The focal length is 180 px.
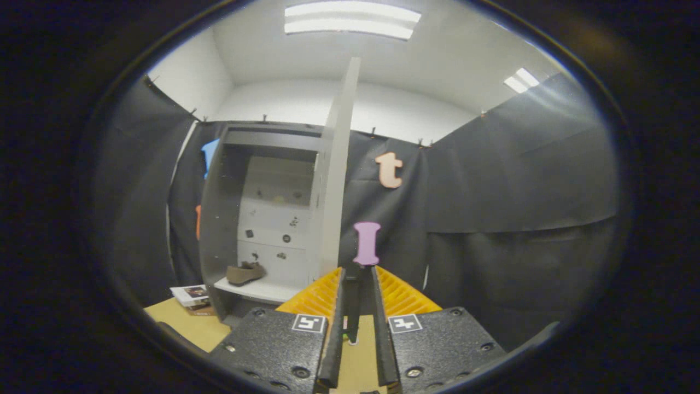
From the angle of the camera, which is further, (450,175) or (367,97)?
(367,97)

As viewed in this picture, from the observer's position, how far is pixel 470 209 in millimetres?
734

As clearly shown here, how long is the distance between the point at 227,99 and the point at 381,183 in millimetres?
1947

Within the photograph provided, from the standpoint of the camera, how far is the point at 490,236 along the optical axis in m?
0.602

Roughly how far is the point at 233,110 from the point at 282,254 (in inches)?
64.76

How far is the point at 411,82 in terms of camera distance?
4.590ft

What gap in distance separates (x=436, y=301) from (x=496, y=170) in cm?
85.8

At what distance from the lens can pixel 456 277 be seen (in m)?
0.740

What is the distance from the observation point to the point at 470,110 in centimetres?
154.7

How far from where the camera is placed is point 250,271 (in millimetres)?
556

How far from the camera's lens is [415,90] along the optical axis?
59.04 inches

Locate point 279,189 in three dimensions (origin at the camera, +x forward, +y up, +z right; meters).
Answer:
(0.745, 0.077, -0.334)

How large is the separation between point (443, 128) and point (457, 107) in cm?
63.7

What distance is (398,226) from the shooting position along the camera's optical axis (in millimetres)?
1033

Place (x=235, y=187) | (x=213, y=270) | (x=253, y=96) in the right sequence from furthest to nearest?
(x=253, y=96), (x=235, y=187), (x=213, y=270)

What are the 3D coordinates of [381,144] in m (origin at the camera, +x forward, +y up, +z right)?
(1.092, 0.440, 0.174)

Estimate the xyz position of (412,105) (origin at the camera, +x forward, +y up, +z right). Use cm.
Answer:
(146.4, 112.9, 57.3)

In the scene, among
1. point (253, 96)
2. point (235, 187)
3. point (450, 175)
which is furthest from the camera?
point (253, 96)

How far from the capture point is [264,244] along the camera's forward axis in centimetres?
69.0

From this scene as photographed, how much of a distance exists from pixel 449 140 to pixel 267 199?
1052mm

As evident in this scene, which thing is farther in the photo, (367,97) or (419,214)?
(367,97)

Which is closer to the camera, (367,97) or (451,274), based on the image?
(451,274)

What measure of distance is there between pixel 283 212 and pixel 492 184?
0.934 m
